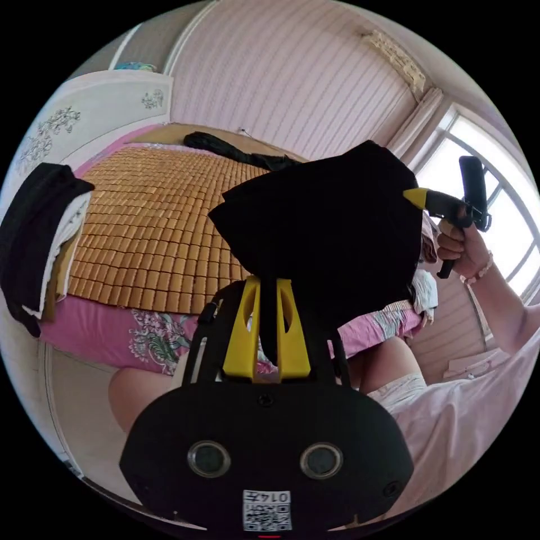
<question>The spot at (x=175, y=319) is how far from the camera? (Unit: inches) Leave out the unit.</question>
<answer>11.9</answer>
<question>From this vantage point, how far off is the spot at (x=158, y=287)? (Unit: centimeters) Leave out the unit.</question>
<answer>31.2</answer>
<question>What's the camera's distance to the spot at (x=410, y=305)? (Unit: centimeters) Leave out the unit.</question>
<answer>84.7</answer>
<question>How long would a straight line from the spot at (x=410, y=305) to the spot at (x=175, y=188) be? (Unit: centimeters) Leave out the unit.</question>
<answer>151.0</answer>
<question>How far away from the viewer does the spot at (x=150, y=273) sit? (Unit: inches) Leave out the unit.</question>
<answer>12.5</answer>
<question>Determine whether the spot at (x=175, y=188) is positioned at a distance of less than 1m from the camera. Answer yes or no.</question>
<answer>Yes.</answer>
